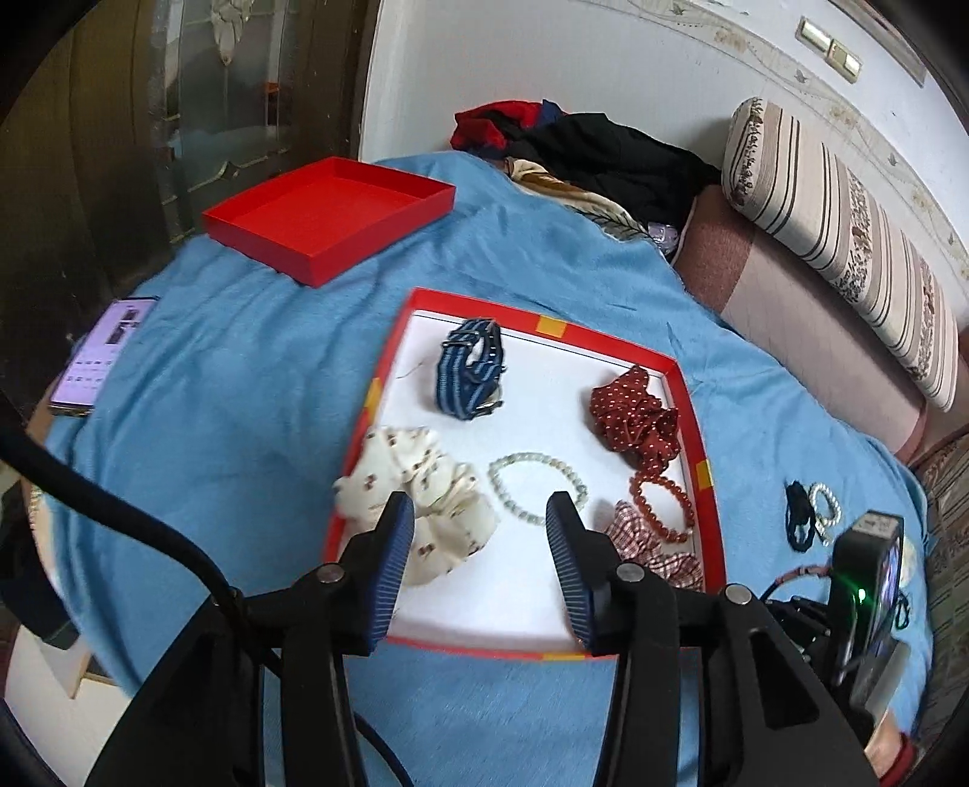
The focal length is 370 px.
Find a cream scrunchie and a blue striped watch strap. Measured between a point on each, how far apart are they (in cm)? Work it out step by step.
Cream scrunchie: pixel (424, 491), depth ≈ 19.1 cm
Blue striped watch strap: pixel (470, 376), depth ≈ 23.6 cm
Offset across the image ≈ 6.8 cm
Depth offset = 23.6 − 19.1 = 4.5 cm
Straight-line distance = √(offset across the image² + depth offset²) = √(6.8² + 4.5²) = 8.2 cm
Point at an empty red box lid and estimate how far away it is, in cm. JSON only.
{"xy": [330, 218], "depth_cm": 38.6}
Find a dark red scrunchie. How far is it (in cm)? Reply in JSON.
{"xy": [633, 415], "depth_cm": 26.5}
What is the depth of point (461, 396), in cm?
23.8
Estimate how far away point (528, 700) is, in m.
0.158
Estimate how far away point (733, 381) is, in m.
0.397
